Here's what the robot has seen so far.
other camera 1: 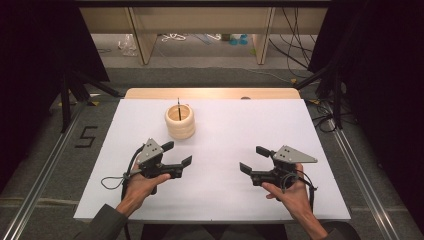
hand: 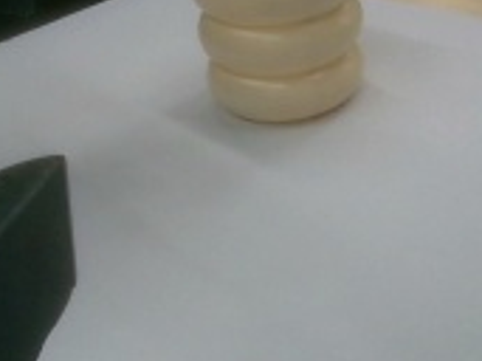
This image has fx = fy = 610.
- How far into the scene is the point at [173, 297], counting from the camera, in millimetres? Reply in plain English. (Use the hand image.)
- The point at [173, 297] sits about 280 millimetres away.
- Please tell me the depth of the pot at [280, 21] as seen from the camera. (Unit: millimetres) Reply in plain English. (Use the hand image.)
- Estimated at 338 millimetres.
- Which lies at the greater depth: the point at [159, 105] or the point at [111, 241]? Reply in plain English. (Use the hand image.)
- The point at [159, 105] is the farther one.
